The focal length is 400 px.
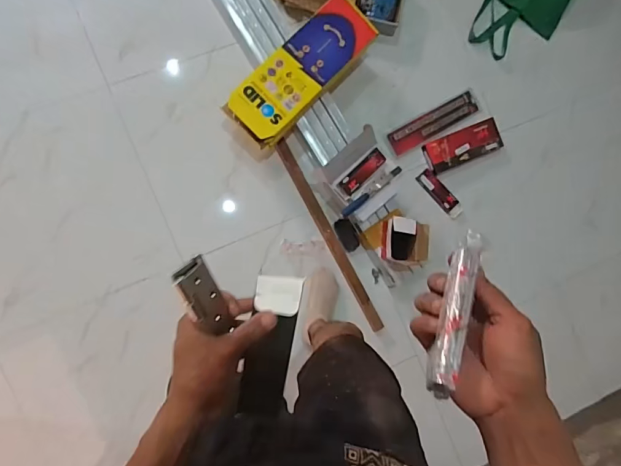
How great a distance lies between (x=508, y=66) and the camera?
4.766 feet

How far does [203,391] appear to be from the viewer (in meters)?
0.379

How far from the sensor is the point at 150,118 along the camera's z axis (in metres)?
1.223

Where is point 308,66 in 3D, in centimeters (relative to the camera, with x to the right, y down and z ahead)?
(-0.8, -48.1, 116.5)

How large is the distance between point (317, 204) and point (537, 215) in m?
0.872

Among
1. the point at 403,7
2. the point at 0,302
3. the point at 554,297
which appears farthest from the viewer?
the point at 554,297

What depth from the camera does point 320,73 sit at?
3.835 feet

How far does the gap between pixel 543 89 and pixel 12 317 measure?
74.17 inches

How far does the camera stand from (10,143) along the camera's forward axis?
1117 mm

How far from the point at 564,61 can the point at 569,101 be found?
0.137 metres

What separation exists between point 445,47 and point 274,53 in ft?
2.125

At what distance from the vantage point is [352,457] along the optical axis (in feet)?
1.484

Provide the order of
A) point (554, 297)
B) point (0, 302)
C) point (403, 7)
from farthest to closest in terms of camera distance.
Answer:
point (554, 297) → point (403, 7) → point (0, 302)

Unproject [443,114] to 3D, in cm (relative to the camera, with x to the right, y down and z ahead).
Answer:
(44.5, -39.7, 137.7)

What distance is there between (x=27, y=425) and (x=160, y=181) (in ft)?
2.709

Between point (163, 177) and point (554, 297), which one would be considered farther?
point (554, 297)

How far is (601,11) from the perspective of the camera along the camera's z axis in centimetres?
139.3

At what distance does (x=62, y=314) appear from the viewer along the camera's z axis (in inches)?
45.83

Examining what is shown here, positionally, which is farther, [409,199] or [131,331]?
[409,199]

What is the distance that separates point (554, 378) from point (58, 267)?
1756 millimetres

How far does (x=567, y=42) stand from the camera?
142.4cm

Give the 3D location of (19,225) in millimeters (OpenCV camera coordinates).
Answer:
(-868, -24, 1143)

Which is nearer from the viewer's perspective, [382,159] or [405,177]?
[382,159]
